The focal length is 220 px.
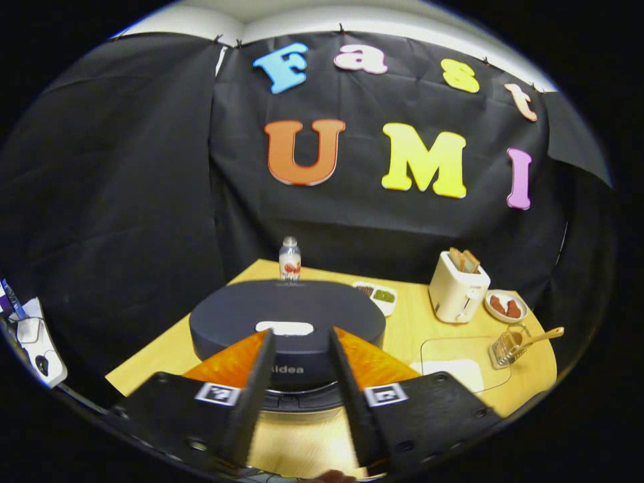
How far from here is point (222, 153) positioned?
78.0 cm

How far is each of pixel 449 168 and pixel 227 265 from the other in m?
1.128

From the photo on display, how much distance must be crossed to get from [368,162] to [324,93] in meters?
0.390

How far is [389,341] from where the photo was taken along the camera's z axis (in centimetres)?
47.3

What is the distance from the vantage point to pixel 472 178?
69.4 centimetres

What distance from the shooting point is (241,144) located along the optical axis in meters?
0.772

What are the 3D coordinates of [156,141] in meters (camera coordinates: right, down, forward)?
(-0.620, -0.436, 0.542)

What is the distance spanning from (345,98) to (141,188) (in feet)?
2.909

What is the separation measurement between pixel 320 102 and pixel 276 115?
0.635 ft

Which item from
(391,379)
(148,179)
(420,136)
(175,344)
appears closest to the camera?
(391,379)

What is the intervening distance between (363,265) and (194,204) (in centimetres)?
78.0

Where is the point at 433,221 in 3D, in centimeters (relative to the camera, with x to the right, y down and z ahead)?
(45.1, -9.4, 78.2)

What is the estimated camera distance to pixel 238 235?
95.4 cm

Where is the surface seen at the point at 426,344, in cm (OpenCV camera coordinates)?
(27.4, 29.7, 44.2)

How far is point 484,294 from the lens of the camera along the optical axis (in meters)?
0.459

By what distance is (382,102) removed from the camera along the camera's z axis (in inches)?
26.24

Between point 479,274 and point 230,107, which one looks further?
point 230,107

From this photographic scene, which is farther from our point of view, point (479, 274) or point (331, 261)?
point (331, 261)

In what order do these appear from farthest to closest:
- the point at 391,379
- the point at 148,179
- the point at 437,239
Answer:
the point at 437,239, the point at 148,179, the point at 391,379

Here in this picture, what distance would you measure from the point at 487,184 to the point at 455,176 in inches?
6.50

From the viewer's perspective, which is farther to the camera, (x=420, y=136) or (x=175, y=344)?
(x=420, y=136)

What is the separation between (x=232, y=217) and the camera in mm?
922

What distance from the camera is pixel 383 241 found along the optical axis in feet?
2.759
